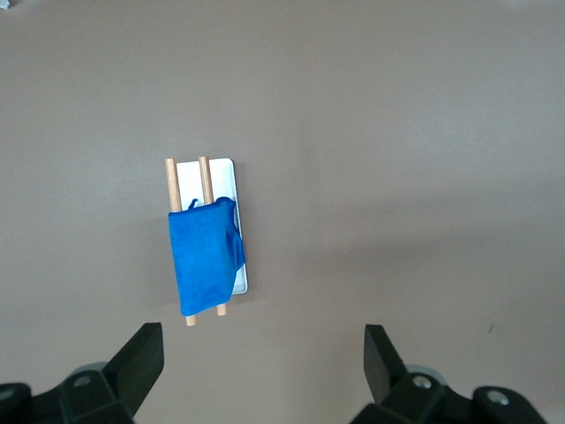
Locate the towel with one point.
x=203, y=256
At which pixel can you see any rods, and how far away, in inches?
x=170, y=182, 18.3 inches
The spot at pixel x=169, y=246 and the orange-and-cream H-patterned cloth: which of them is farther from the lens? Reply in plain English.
I'd need a view that shows the orange-and-cream H-patterned cloth, and this one doesn't.
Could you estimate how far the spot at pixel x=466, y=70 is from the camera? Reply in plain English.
That's 23.3 inches.
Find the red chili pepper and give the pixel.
No red chili pepper in view, so I can't say.
